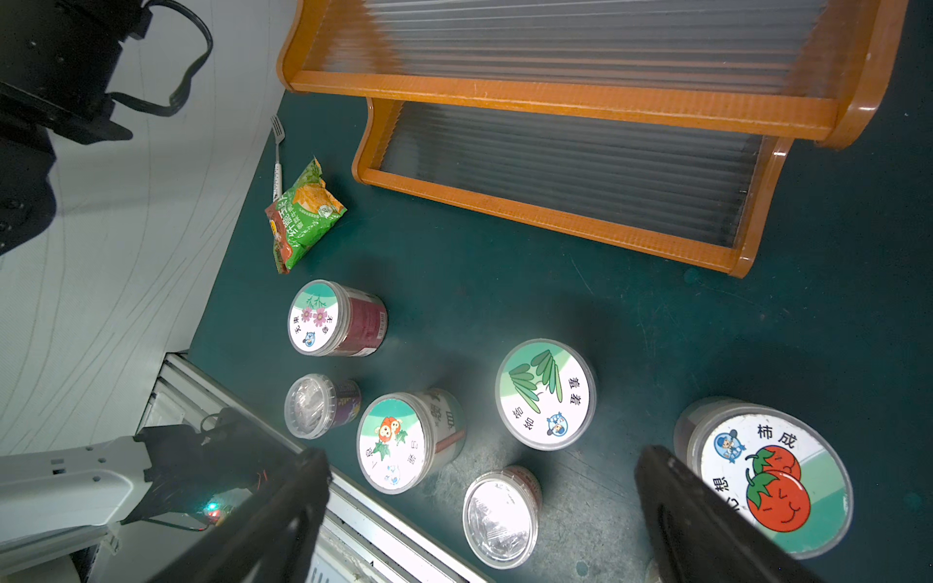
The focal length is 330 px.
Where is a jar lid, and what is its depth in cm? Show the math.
Pixel: (545, 387)
Edges: (496, 394), (595, 394)
Apparent size = 595 - 496 = 99 px
True size ≈ 8.3 cm
Depth = focal length × true size / apparent size = 330 × 8.3 / 99 = 27.7 cm
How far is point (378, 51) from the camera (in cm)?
34.3
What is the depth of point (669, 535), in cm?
8.4
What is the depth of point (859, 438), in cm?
25.9
